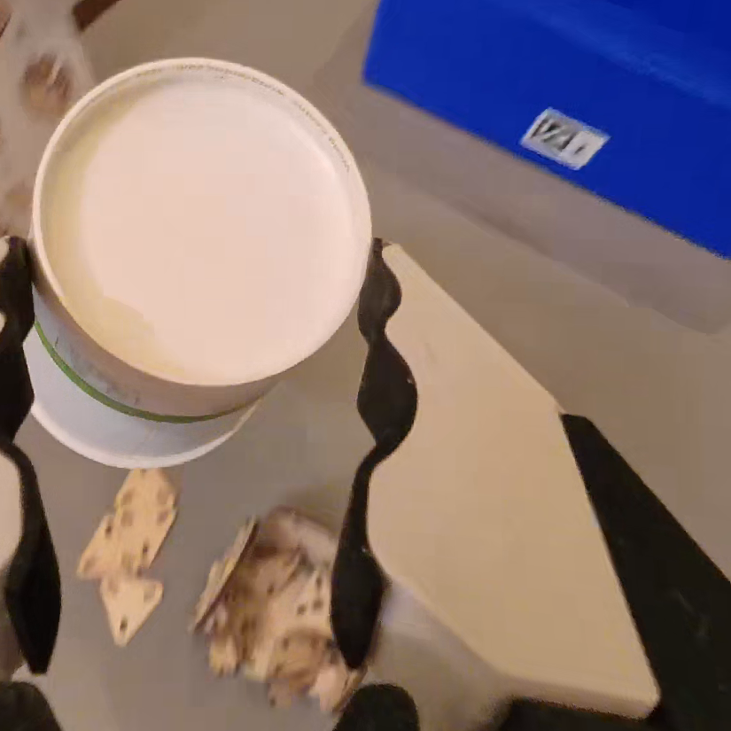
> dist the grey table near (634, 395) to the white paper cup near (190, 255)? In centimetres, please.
That's roughly 37.5 cm.
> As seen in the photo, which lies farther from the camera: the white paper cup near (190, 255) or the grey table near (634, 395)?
The grey table, I'd say.
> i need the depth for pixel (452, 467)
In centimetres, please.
About 8.9 cm.
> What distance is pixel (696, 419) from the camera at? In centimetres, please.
The depth is 45.7 cm.
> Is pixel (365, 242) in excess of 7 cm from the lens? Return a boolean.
true
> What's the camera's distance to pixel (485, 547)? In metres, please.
Estimated at 0.080 m.
